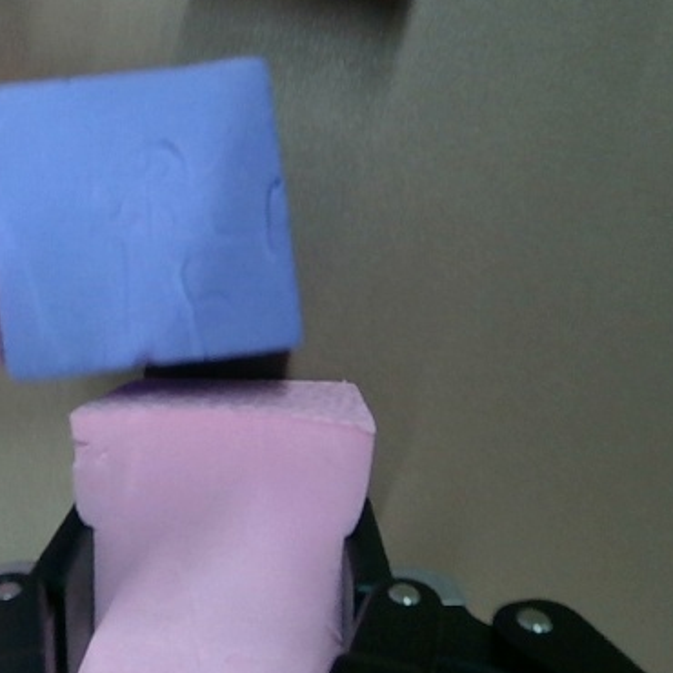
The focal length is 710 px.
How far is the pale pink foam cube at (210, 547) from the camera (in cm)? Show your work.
True span ≈ 4.8 cm
Edge pixels: (94, 546), (342, 550)
Span in the image = √((342 − 94)² + (550 − 546)²) = 248 px
Distance = focal length × true span ÷ span in the image = 710 × 4.8 ÷ 248 = 13.7 cm
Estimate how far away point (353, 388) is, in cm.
19.2
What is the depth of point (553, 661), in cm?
9.8
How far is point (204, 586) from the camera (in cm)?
13.5
